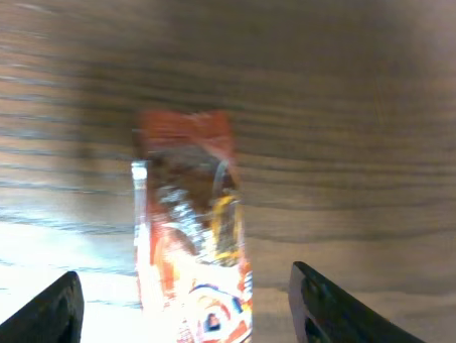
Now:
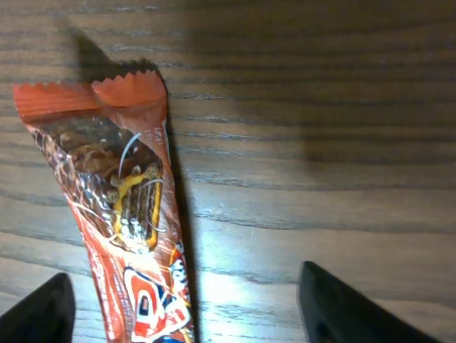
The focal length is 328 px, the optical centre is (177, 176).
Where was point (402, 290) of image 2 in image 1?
[379, 283]
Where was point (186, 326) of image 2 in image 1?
[248, 336]
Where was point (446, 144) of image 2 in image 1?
[400, 176]
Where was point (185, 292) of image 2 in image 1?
[248, 303]
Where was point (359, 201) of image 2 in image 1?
[355, 217]
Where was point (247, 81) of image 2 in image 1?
[287, 125]
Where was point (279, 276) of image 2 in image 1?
hidden
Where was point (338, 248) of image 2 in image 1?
[342, 255]
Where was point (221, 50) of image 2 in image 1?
[272, 101]
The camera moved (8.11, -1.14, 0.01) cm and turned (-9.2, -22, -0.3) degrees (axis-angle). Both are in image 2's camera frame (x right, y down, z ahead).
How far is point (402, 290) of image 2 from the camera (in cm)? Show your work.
Same point in image 1: (379, 283)
Lens distortion: small
Without the rotation = (379, 283) rotated by (9.2, 22, 0.3) degrees = (601, 260)
Parallax in x = 601 - 402 = 199 px
Pixels from centre = 601 - 177 = 424 px
Depth = (focal length × move right - pixels from centre × move ahead) / parallax = (328 × 8.11 - 424 × 0.01) / 199 = (2660.08 - 4.24) / 199 = 2655.84 / 199 = 13.3 cm
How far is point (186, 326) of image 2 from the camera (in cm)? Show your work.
Same point in image 1: (248, 336)
Lens distortion: small
Without the rotation = (248, 336) rotated by (9.2, 22, 0.3) degrees = (388, 296)
Parallax in x = 388 - 186 = 202 px
Pixels from centre = 388 - 177 = 211 px
Depth = (focal length × move right - pixels from centre × move ahead) / parallax = (328 × 8.11 - 211 × 0.01) / 202 = (2660.08 - 2.11) / 202 = 2657.97 / 202 = 13.2 cm
